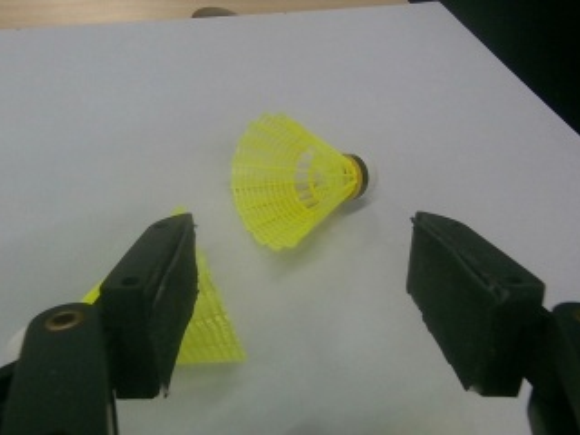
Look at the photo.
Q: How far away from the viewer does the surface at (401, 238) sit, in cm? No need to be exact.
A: about 24 centimetres
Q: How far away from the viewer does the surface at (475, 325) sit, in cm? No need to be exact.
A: about 8 centimetres
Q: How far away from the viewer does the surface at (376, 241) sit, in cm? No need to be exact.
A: about 23 centimetres
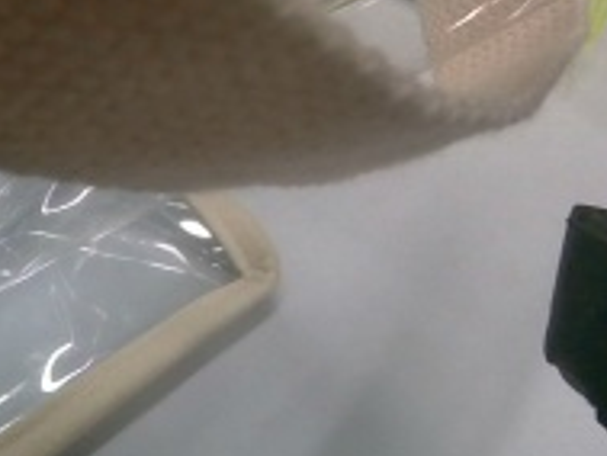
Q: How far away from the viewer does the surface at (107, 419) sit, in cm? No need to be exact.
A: about 14 centimetres
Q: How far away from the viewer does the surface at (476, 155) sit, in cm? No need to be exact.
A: about 25 centimetres
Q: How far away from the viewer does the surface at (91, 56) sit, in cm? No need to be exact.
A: about 4 centimetres
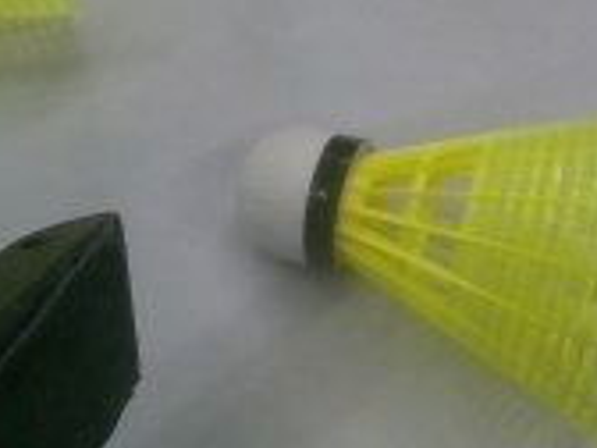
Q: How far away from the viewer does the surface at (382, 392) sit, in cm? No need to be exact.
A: about 15 centimetres
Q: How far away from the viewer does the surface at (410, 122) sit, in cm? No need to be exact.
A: about 18 centimetres
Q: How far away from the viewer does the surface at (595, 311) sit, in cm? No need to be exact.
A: about 11 centimetres
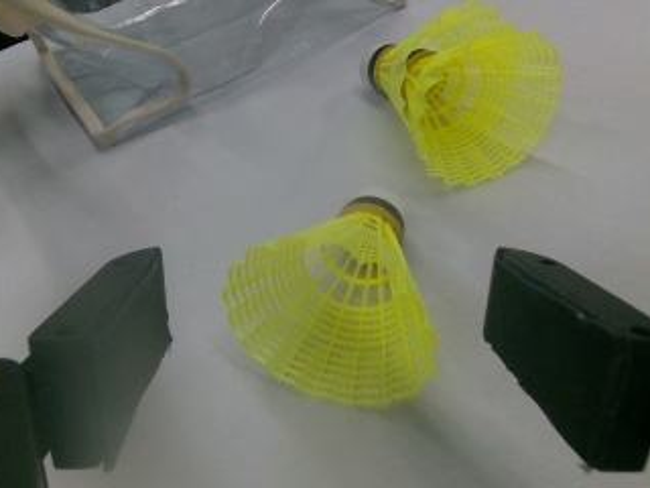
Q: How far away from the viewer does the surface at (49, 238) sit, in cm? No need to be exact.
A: about 22 centimetres
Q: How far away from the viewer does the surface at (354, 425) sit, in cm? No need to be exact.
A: about 14 centimetres
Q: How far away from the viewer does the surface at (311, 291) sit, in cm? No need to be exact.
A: about 16 centimetres
